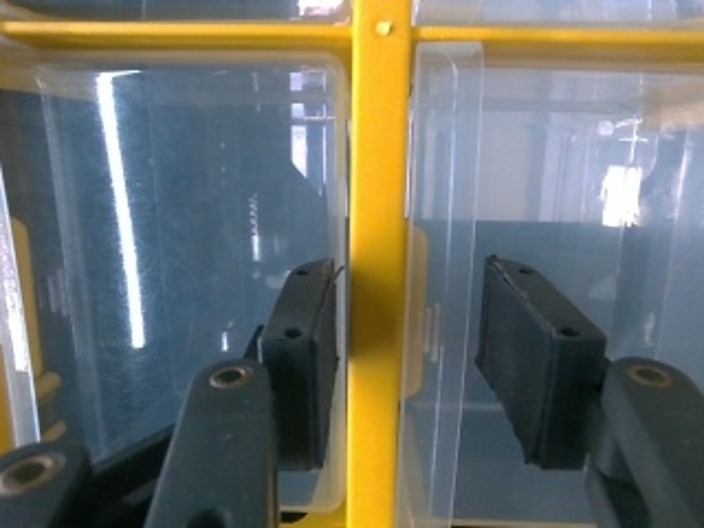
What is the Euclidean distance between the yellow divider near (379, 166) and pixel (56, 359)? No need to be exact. Looks like 9 cm.
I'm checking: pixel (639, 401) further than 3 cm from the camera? Yes.
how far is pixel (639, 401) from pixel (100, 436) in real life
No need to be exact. Straight line: 12 cm.
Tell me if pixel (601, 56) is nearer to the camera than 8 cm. No.
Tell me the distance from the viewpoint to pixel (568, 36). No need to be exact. It's about 10 cm away.
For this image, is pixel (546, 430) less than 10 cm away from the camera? Yes.
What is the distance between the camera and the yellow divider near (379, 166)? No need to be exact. The yellow divider near (379, 166) sits about 10 cm away.
